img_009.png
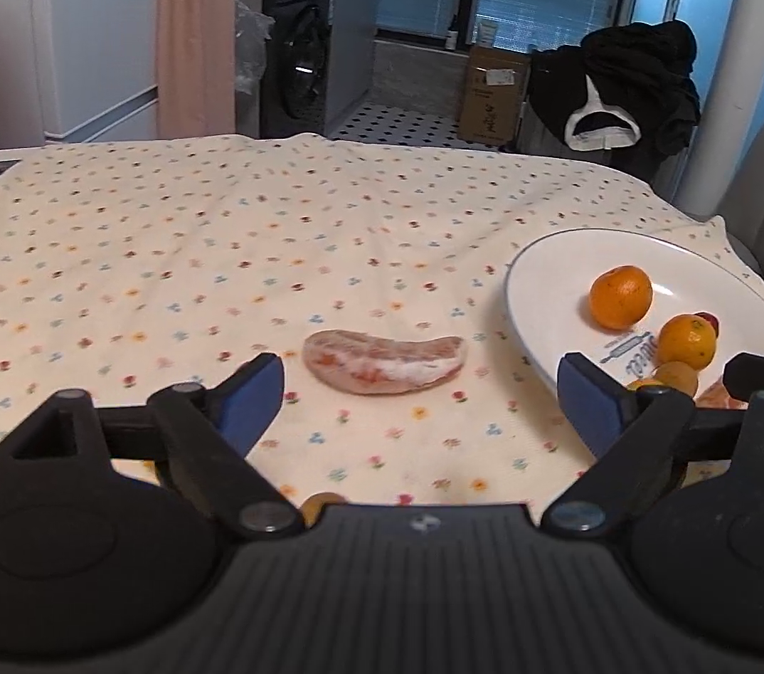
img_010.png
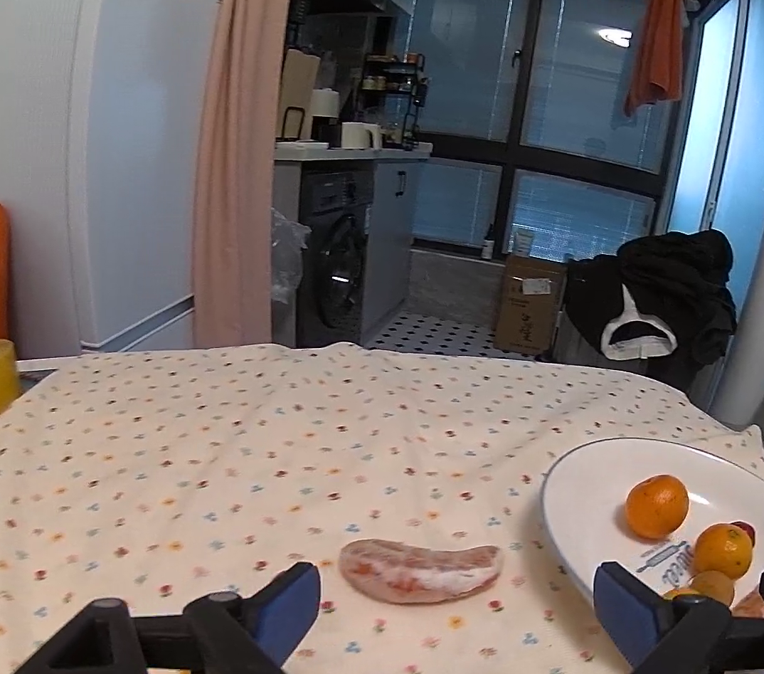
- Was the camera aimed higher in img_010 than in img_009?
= yes
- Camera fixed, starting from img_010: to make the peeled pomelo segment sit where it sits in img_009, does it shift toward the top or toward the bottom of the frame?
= toward the top
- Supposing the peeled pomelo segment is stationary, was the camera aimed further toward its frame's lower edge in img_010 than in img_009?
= no
